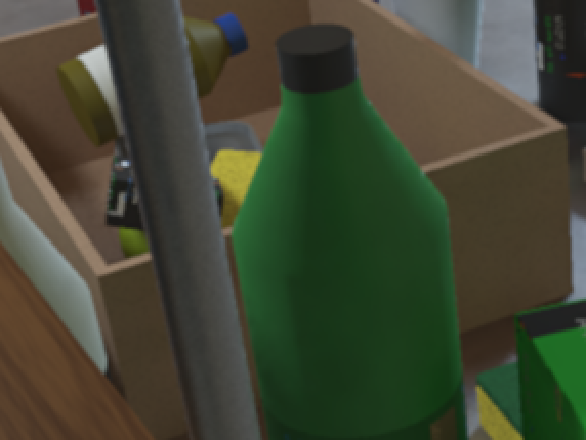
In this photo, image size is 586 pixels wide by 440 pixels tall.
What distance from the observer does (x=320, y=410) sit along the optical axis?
594 millimetres

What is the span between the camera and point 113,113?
105.5cm

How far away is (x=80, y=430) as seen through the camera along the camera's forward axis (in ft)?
1.154

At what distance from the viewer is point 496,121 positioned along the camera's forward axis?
0.970 m

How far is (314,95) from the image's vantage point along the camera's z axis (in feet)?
1.823

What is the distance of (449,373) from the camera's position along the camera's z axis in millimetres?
607

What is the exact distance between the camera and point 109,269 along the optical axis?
2.687 ft

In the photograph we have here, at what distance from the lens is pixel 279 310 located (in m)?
0.578

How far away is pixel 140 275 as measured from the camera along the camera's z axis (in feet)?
2.702
